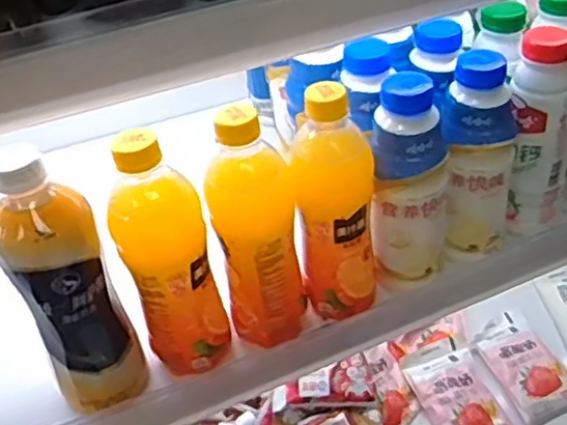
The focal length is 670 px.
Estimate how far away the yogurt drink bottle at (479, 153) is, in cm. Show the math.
Edges: (479, 48), (479, 256)
Actual size ≈ 17.4 cm
Size in pixels = 256 - 48 = 208 px
Depth = focal length * actual size / size in pixels = 670 * 17.4 / 208 = 56.0 cm
